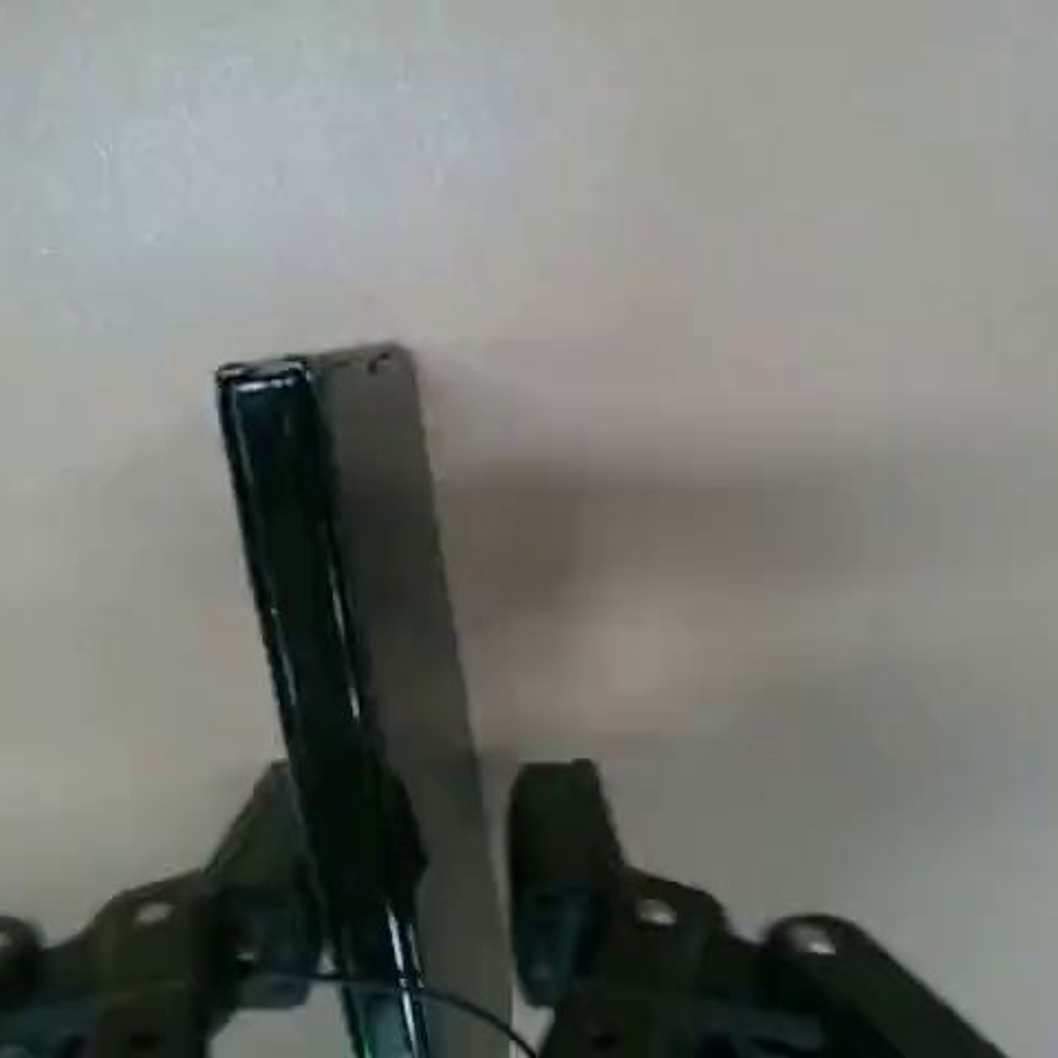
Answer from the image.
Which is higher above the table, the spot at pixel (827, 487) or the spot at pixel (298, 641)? spot at pixel (298, 641)
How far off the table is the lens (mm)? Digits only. 172
